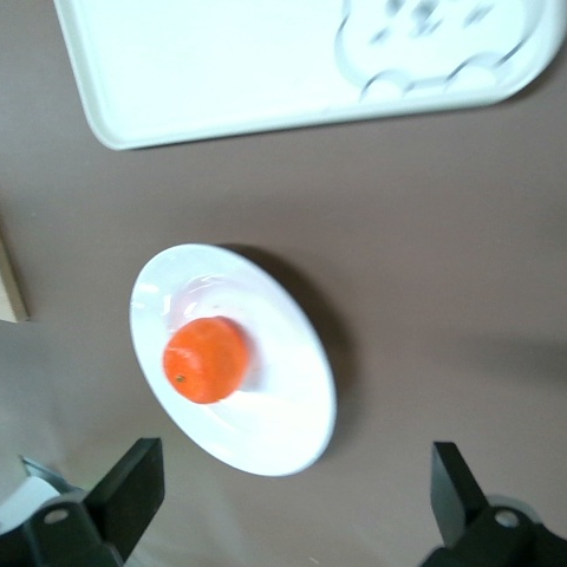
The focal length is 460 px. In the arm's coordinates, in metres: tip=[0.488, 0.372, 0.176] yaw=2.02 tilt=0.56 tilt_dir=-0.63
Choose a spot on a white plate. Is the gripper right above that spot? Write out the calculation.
White plate: pixel (272, 428)
Spot straight below the gripper: (438, 291)
Offset right in the picture ~ -0.136 m
Offset up in the picture ~ -0.152 m
Picture right, in the arm's axes = (cos(yaw), sin(yaw)) = (cos(2.02), sin(2.02)) = (-0.434, 0.901)
Picture up, in the arm's axes = (-sin(yaw), cos(yaw)) = (-0.901, -0.434)
Move = offset right * picture right + offset up * picture up = -0.136 * (-0.434, 0.901) + (-0.152) * (-0.901, -0.434) = (0.196, -0.057) m
New position = tip + move = (0.488, 0.372) + (0.196, -0.057) = (0.684, 0.315) m
Distance to move = sqrt(0.196**2 + (-0.057)**2) = 0.204 m
Lined up (within 0.02 m)? 0.204 >= 0.02, so no
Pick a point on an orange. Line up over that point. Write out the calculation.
Orange: pixel (206, 357)
Spot straight below the gripper: (438, 291)
Offset right in the picture ~ -0.172 m
Offset up in the picture ~ -0.071 m
Picture right, in the arm's axes = (cos(yaw), sin(yaw)) = (cos(2.02), sin(2.02)) = (-0.434, 0.901)
Picture up, in the arm's axes = (-sin(yaw), cos(yaw)) = (-0.901, -0.434)
Move = offset right * picture right + offset up * picture up = -0.172 * (-0.434, 0.901) + (-0.071) * (-0.901, -0.434) = (0.139, -0.124) m
New position = tip + move = (0.488, 0.372) + (0.139, -0.124) = (0.627, 0.248) m
Distance to move = sqrt(0.139**2 + (-0.124)**2) = 0.186 m
Lined up before moving (within 0.02 m)? 0.186 >= 0.02, so no
